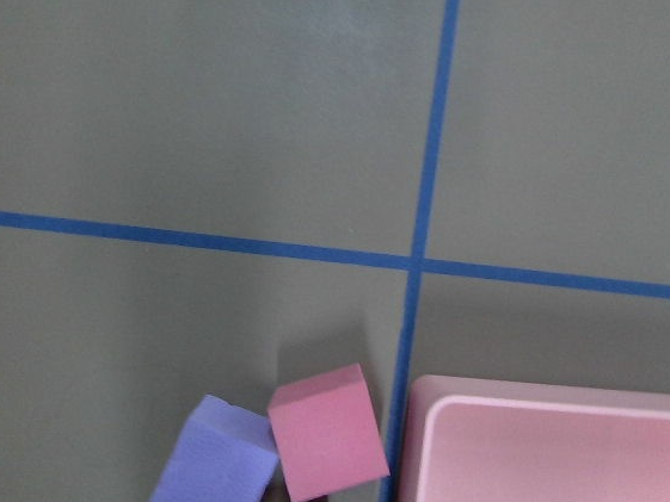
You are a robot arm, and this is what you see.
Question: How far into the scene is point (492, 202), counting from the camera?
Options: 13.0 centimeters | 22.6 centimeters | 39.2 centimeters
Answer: 39.2 centimeters

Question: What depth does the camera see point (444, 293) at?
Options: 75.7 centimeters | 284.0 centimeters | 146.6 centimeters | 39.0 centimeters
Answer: 39.0 centimeters

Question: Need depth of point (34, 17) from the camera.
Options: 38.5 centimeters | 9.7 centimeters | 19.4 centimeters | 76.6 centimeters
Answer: 38.5 centimeters

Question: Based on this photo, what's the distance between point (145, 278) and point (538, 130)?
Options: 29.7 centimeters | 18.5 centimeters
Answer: 29.7 centimeters

